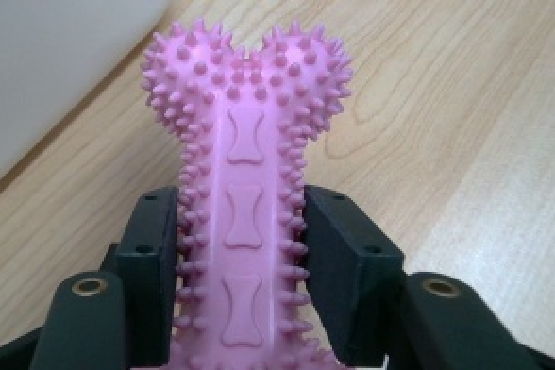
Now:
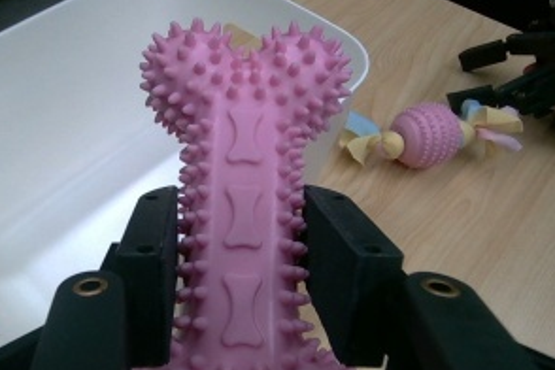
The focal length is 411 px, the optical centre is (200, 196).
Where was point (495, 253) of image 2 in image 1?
[523, 61]
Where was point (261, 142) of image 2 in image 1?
moved
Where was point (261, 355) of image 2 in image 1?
moved
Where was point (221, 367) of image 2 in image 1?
moved
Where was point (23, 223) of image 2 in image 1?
out of view
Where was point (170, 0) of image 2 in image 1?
out of view
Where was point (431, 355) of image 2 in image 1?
on the gripper
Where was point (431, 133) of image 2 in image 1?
out of view
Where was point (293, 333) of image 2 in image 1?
on the gripper
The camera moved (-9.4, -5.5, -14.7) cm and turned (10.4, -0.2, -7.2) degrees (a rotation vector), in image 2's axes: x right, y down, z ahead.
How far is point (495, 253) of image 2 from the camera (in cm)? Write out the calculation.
Same point in image 1: (523, 61)
Lens distortion: small
Corrected for the turn = (523, 61) rotated by (-10.4, 0.2, 7.2) degrees = (524, 179)
Disparity in y = 179 - 253 = -74 px
Pixels from centre = 179 - 196 = -17 px
Depth = (focal length × move down - pixels from centre × move ahead) / disparity = (411 × (-5.5) - (-17) × (-14.7)) / (-74) = (-2260.5 - 249.9) / (-74) = -2510.4 / (-74) = 33.9 cm
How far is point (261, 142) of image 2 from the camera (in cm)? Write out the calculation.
Same point in image 1: it moved, so can't triangulate
Estimated depth ≈ 8.7 cm
